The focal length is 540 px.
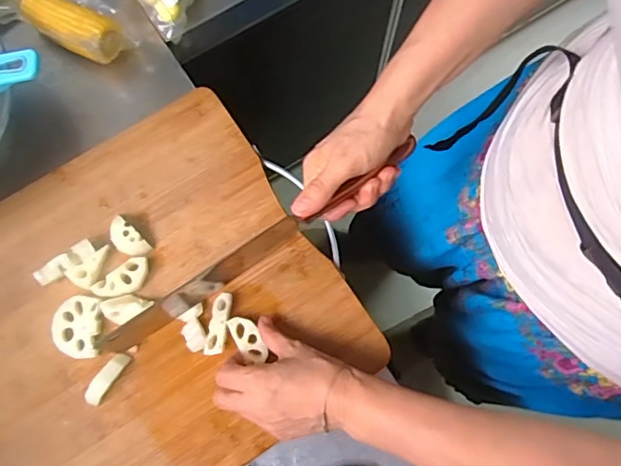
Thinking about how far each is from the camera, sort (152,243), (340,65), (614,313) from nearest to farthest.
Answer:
1. (614,313)
2. (152,243)
3. (340,65)

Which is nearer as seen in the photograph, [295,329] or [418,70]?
[418,70]

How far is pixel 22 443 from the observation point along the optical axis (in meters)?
0.492

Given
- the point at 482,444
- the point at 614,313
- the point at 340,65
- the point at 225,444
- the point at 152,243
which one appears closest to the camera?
the point at 482,444

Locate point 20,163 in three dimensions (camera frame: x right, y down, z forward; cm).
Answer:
(-31.5, -7.5, 58.8)

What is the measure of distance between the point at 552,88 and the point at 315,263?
256mm

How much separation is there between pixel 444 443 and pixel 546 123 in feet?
0.783

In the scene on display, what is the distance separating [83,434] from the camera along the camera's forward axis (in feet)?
1.619

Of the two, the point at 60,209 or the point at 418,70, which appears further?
the point at 60,209

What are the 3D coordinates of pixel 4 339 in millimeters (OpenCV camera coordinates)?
(-291, 102, 515)

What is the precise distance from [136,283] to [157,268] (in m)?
0.024

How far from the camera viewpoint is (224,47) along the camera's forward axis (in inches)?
29.68

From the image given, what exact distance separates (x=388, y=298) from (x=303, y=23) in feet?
2.534

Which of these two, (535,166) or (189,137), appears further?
(189,137)

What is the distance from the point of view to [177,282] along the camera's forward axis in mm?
529

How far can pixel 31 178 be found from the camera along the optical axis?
592mm

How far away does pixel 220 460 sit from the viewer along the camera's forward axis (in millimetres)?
487

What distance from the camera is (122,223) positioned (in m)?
0.534

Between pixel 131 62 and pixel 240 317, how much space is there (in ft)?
1.120

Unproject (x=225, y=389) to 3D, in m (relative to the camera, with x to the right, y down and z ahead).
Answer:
(-0.072, 0.133, 0.459)

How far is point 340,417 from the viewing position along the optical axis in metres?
0.430

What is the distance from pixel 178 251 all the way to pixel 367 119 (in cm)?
23.8

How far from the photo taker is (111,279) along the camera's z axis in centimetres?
51.4
